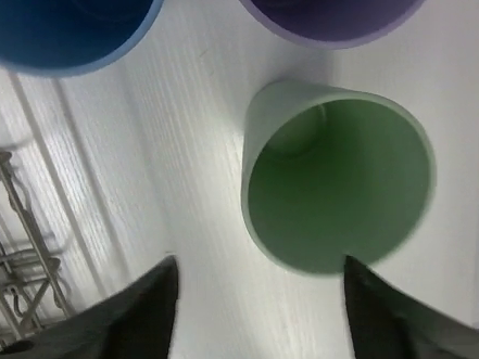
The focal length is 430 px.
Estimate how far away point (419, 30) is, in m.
0.286
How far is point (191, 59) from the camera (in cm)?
27.2
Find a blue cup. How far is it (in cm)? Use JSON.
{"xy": [45, 9], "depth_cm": 20.7}
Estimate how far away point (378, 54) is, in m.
0.289
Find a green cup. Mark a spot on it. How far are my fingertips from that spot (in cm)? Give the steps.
Where the fingertips would meet: at (258, 264), depth ~ 14.9 cm
Green cup: at (339, 163), depth ~ 27.1 cm
Forward = object depth - fingertip depth = 27.1 - 14.9 = 12.2 cm
Right of the fingertips ~ 5.0 cm
Down from the fingertips ~ -4.7 cm
Total distance = sqrt(forward**2 + right**2 + down**2) = sqrt(12.2**2 + 5.0**2 + (-4.7)**2) = 14.0 cm
